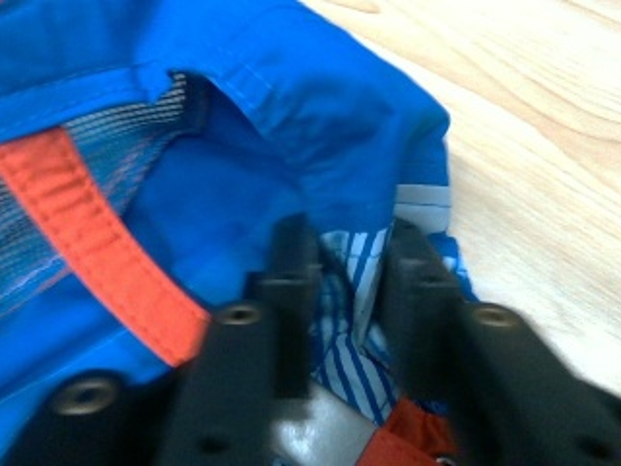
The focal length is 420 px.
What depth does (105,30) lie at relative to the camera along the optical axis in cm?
7.8

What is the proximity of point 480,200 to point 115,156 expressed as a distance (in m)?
0.10

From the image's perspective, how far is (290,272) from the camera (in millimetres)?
77

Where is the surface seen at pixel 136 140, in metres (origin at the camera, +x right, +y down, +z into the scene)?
(-0.045, -0.024, 0.107)

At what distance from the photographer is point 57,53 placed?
76 mm

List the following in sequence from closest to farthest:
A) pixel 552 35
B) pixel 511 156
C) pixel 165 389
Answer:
pixel 165 389
pixel 511 156
pixel 552 35

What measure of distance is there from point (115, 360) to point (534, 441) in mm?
77

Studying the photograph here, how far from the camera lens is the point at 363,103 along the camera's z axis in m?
0.09

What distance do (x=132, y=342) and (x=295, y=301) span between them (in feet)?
0.13

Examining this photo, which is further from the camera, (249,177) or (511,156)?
(511,156)

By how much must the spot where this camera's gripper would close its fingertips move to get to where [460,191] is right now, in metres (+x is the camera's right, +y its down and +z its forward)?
(0.038, -0.019, 0.013)

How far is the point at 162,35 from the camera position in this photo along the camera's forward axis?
0.08 meters

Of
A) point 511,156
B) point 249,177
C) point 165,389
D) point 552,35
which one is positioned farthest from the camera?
point 552,35

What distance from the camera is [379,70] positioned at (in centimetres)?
8.7

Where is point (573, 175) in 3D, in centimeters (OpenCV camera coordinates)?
(8.0, -1.7, 12.9)

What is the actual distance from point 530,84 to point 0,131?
15.0 centimetres

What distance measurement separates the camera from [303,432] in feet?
0.27

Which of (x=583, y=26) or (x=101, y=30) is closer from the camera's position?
(x=101, y=30)

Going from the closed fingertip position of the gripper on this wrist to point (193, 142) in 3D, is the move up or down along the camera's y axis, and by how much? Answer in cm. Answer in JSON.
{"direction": "up", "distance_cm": 3.0}

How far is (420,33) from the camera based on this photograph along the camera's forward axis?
0.15 m

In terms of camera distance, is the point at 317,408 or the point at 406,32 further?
the point at 406,32

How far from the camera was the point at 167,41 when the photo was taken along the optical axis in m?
0.08

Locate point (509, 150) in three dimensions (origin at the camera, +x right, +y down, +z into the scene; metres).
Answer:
(0.062, -0.026, 0.132)

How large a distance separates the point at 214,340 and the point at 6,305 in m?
0.06

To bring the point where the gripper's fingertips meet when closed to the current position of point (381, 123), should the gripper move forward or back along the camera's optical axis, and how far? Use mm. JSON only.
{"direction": "back", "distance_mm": 25}

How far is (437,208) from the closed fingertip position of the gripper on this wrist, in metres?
0.03
